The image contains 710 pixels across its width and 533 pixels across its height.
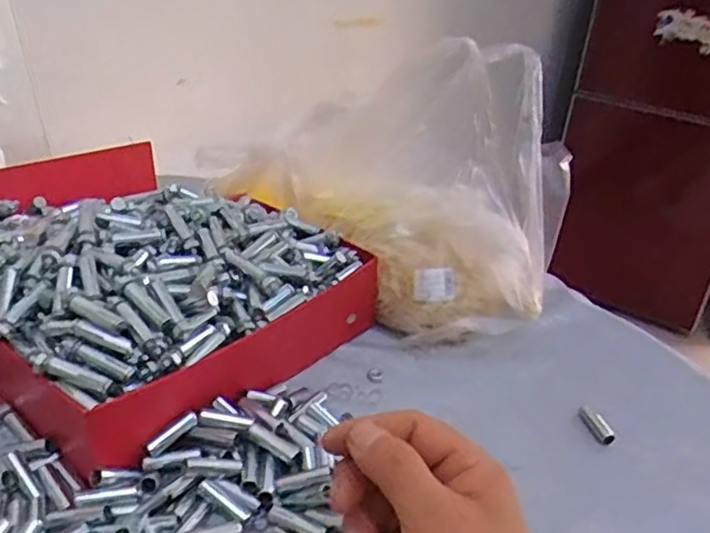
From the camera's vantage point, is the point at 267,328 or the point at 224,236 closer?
the point at 267,328

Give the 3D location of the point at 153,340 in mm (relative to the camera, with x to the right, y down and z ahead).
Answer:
(-140, 51, 459)

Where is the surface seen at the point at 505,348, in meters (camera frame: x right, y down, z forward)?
(0.138, 0.075, 0.611)

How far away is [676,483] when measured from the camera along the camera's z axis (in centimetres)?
49.9

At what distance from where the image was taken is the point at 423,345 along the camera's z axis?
0.629 metres

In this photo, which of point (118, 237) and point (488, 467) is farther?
point (118, 237)

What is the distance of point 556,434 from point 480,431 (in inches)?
2.60

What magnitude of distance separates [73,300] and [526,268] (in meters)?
0.389

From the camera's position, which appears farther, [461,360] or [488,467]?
[461,360]

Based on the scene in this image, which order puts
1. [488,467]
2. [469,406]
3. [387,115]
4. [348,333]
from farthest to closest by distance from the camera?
[387,115]
[348,333]
[469,406]
[488,467]

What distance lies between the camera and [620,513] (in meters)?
0.472

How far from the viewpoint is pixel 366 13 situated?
116.3cm

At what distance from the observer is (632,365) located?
0.625 meters

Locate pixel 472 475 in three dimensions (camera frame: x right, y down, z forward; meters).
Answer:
(0.054, 0.096, 0.304)

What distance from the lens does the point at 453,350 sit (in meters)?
0.617

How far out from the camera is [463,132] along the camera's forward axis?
651mm

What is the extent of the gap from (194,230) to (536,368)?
33.0 cm

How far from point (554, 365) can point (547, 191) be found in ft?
0.535

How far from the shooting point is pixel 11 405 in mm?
500

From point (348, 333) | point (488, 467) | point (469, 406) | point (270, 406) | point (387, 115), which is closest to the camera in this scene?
point (488, 467)

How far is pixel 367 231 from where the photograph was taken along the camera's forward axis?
63.2 cm

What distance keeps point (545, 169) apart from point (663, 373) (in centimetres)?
22.3

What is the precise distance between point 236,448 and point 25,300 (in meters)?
0.188
